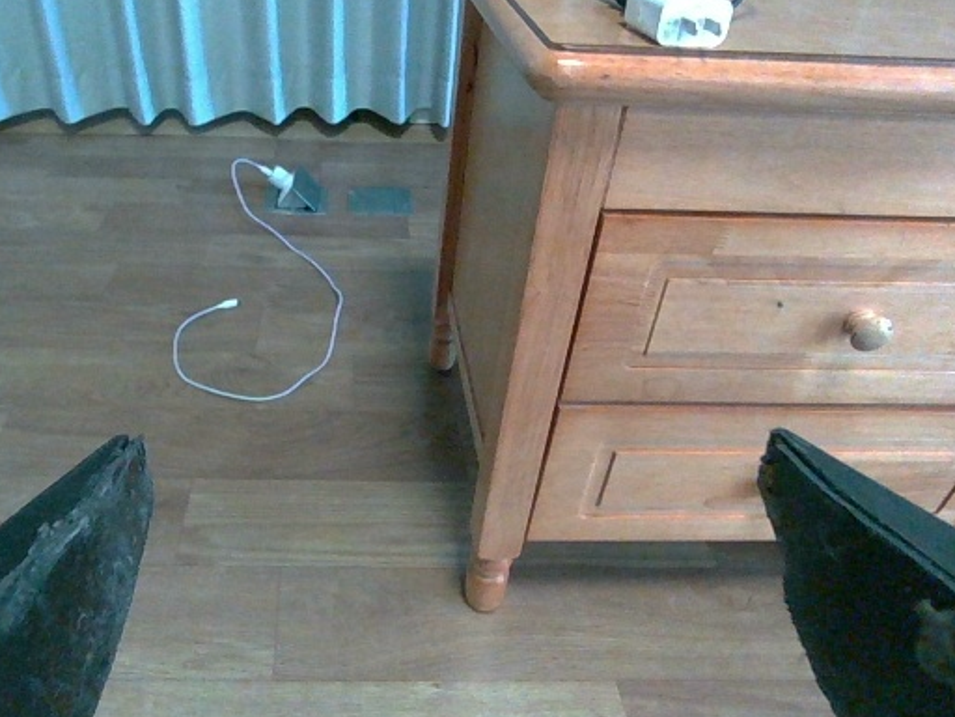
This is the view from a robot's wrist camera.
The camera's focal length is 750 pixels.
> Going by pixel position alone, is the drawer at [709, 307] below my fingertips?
No.
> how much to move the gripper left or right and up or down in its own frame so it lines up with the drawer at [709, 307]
The gripper should go 21.2cm right and 16.5cm down.
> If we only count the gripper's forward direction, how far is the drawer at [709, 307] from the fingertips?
34.2cm from the fingertips.
